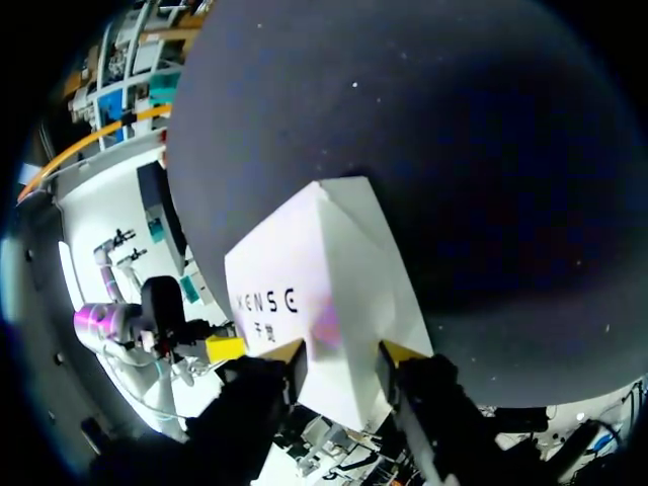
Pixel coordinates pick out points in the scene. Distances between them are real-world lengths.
**Question:** If I drew a straight line from point 352,105 to point 280,329, how long would it be?
**Answer:** 6.2 inches

**Question:** Say which is more distant from the camera: point 188,226 or point 387,193.
**Answer:** Point 188,226

**Question:** Depth to point 280,329, please.
**Answer:** 5.6 inches

**Question:** Which lies at the greater depth: point 301,217 or point 205,306?
**Answer:** Point 205,306

**Question:** How far from the camera would you say point 207,127 is?
**Answer:** 8.9 inches

